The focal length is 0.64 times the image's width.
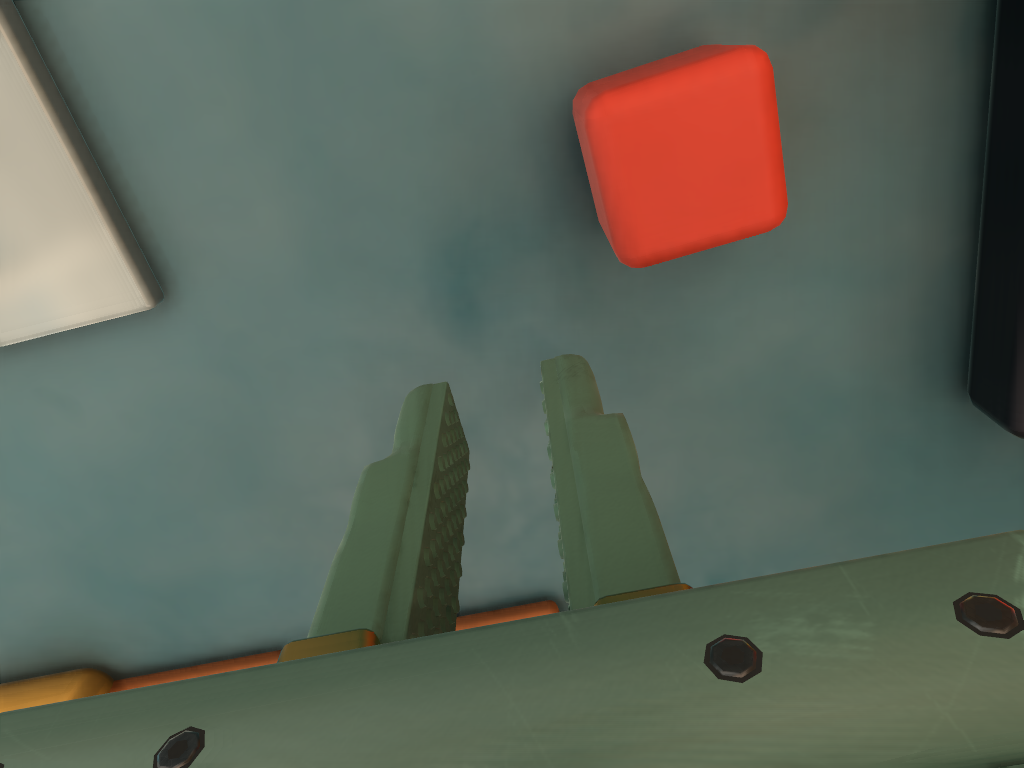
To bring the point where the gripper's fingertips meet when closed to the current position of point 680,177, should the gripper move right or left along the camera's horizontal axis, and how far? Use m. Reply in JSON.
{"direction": "right", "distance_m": 0.033}

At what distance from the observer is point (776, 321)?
175mm

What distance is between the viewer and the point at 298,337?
176 millimetres

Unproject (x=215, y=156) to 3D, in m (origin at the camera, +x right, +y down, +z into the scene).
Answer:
(-0.070, -0.053, 0.155)

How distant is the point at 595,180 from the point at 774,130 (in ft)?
0.111

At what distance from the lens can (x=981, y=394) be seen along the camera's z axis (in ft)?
0.570

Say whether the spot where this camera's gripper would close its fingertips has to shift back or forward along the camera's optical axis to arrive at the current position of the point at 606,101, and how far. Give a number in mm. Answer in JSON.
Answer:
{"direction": "back", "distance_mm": 33}

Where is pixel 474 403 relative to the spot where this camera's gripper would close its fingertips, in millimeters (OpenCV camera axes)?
(-9, 0, 33)

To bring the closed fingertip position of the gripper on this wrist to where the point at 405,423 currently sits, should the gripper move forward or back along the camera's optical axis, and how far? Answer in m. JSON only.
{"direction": "back", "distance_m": 0.018}

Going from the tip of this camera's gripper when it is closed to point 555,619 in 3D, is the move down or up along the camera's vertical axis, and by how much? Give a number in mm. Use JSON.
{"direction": "down", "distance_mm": 17}

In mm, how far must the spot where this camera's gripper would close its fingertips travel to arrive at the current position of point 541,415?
37

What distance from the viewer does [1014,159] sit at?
0.143 m

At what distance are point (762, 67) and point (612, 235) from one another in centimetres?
3.9

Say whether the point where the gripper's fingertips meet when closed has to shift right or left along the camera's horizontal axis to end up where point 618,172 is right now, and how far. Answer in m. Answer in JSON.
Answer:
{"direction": "right", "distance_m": 0.022}

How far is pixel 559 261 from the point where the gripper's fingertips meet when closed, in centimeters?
4.2

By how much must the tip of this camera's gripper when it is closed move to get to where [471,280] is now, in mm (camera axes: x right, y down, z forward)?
(-8, -32, 17)

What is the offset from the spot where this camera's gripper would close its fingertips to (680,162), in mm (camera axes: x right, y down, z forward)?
(33, -46, -30)

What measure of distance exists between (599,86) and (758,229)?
0.042 m

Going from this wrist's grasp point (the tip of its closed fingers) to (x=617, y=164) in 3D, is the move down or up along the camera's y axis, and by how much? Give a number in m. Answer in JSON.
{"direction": "up", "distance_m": 0.046}

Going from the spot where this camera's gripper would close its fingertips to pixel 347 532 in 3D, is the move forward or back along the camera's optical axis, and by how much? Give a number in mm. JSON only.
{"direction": "back", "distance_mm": 46}
